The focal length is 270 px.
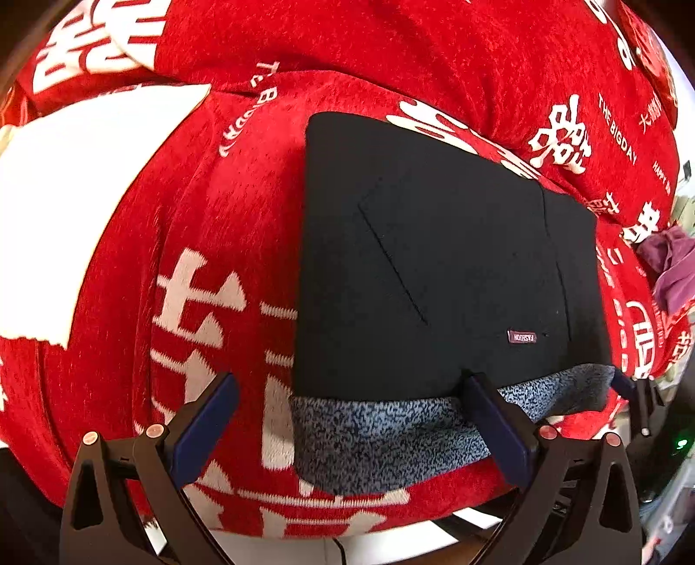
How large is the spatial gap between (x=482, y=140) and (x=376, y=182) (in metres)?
0.403

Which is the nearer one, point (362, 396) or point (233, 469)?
point (362, 396)

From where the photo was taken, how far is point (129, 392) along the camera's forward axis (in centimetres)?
11.9

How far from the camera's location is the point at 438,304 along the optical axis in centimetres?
11.7

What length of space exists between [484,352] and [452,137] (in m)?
0.344

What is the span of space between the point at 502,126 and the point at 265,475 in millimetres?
571

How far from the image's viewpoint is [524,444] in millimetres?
61

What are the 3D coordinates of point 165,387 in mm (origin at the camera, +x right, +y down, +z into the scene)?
(-109, 54, 125)

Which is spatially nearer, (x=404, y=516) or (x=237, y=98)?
(x=404, y=516)

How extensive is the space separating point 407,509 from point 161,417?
6.70 inches

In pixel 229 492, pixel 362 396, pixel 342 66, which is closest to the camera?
pixel 362 396

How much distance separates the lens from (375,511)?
0.436 feet

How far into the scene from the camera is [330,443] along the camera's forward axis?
8.8 centimetres

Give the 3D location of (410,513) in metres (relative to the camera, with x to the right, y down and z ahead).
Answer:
(0.043, 0.153, 0.140)

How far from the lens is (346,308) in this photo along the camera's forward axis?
10.4 cm

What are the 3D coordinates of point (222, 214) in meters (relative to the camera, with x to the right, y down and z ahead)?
(-0.094, -0.061, 0.176)

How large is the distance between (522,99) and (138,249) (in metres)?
0.562

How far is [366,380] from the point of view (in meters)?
0.095

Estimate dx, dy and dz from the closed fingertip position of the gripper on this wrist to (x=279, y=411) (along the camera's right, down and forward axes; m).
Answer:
(-0.037, 0.027, 0.001)

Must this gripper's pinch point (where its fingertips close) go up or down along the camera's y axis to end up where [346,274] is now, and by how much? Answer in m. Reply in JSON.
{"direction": "up", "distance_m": 0.044}

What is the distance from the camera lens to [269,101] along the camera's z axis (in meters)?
0.298

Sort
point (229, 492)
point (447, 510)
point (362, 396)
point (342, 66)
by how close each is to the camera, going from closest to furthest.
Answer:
point (362, 396) → point (229, 492) → point (447, 510) → point (342, 66)

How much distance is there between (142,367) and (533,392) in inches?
8.98

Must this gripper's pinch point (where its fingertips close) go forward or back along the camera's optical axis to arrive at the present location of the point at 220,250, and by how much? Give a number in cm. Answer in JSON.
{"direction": "forward", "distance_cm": 3.1}

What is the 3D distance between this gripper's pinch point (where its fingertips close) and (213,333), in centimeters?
7.9

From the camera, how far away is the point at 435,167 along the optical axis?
142 mm

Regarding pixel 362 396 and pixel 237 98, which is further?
pixel 237 98
